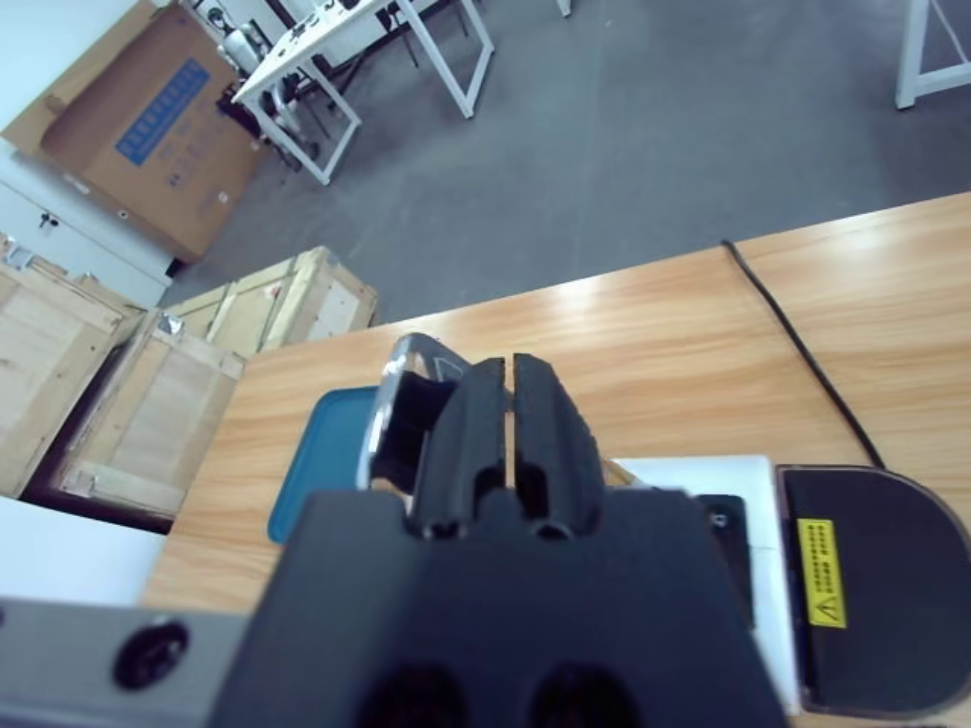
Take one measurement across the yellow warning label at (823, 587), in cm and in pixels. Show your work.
True span ≈ 4.5 cm
Endpoints: (815, 520), (828, 627)
Span in the image = sqrt((828 - 815)^2 + (627 - 520)^2) = 108 px
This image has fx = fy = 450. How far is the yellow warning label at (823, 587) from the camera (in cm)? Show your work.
Distance = focal length * true span / span in the image = 450 * 4.5 / 108 = 18.8 cm
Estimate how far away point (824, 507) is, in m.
0.210
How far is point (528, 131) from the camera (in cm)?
231.4
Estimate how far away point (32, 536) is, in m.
0.680
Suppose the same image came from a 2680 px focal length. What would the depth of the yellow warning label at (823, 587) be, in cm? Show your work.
Distance = focal length * true span / span in the image = 2680 * 4.5 / 108 = 111.7 cm
